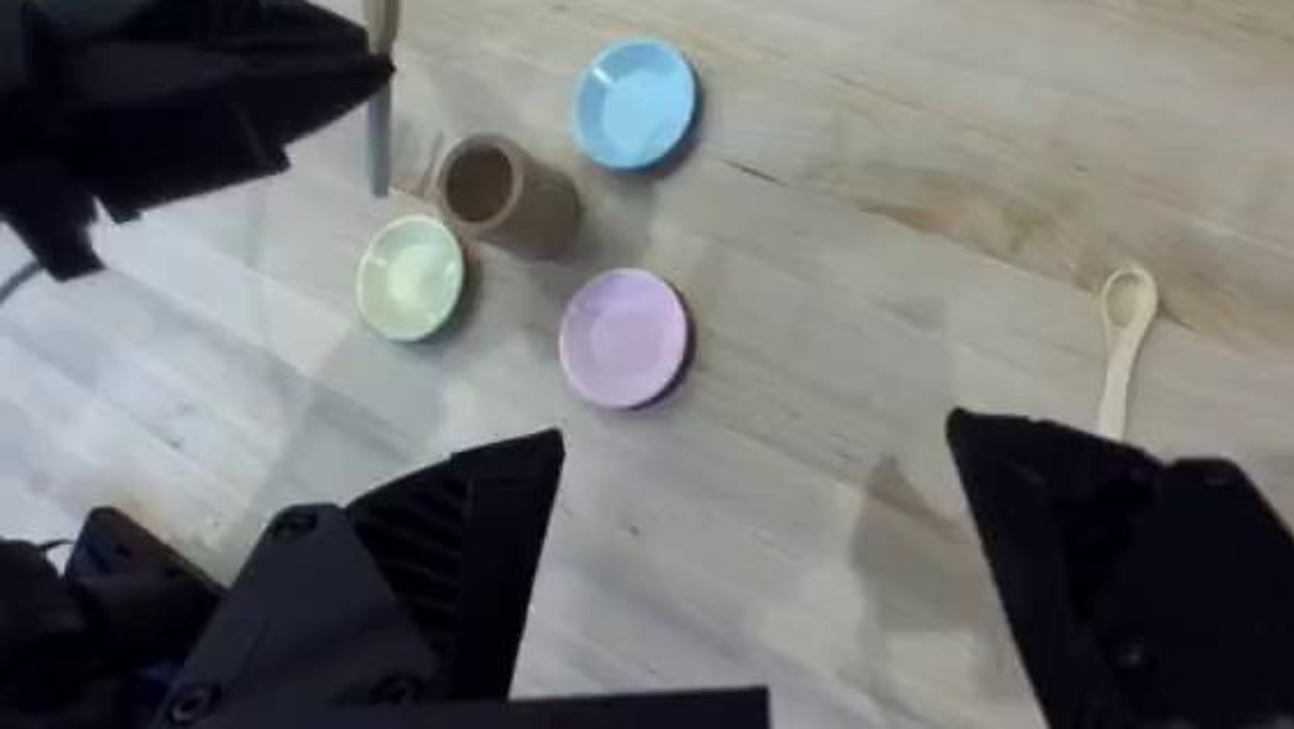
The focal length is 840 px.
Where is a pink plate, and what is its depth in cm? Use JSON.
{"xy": [623, 333], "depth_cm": 48.0}
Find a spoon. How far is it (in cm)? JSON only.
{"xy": [1122, 349], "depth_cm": 39.8}
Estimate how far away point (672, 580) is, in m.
0.46
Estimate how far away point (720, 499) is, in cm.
45.7
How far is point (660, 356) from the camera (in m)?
0.47
